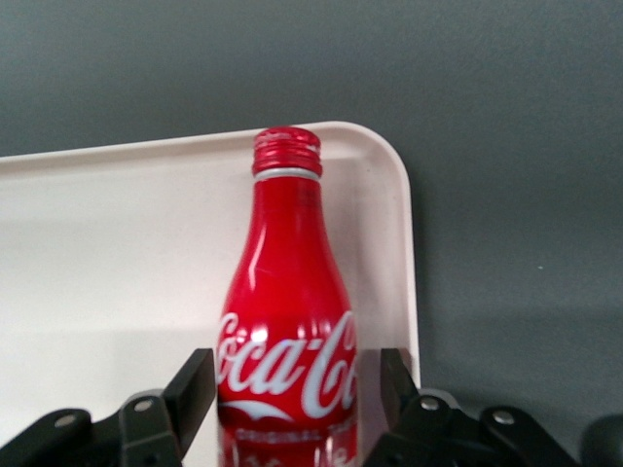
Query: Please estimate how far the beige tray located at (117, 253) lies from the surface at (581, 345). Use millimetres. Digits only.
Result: 226
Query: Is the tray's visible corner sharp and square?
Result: No, it's rounded.
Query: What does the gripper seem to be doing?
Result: It seems to be picking up or setting down a bottle at the tray, with its jaws on either side of it.
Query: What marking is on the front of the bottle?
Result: It has a brand name in flowing white script lettering.
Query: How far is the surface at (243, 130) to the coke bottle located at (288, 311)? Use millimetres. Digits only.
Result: 103
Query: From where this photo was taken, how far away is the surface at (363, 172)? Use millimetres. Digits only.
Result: 183
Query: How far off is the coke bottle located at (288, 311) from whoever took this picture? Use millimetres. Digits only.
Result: 129
